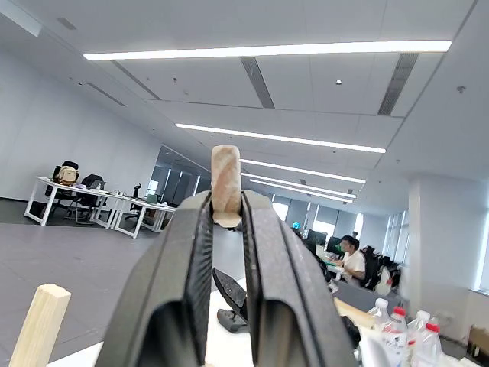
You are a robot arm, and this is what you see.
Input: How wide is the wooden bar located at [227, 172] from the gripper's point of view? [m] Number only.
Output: 0.012
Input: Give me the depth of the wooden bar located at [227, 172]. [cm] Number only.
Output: 9.6
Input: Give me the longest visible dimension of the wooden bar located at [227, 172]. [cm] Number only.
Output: 3.6
